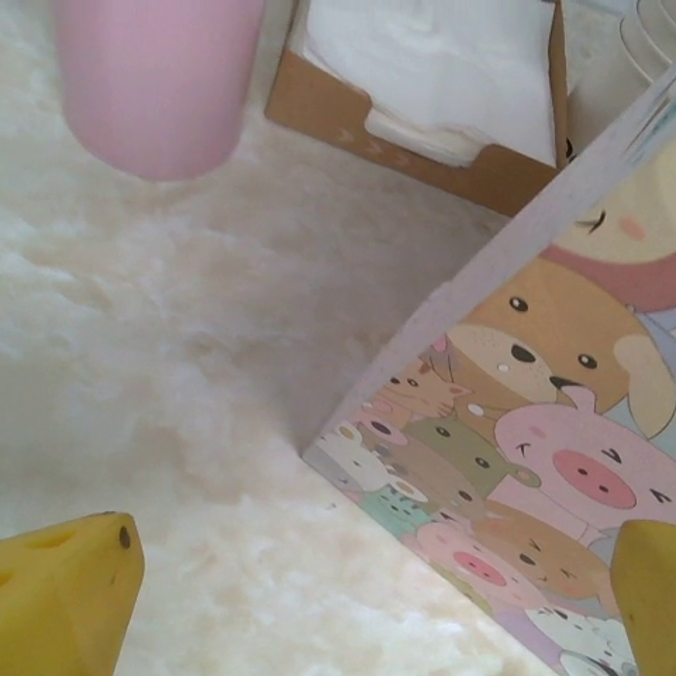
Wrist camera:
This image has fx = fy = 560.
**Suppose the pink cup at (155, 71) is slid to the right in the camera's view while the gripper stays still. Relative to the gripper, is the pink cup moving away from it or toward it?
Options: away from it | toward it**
toward it

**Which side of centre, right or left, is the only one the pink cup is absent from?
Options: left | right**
right

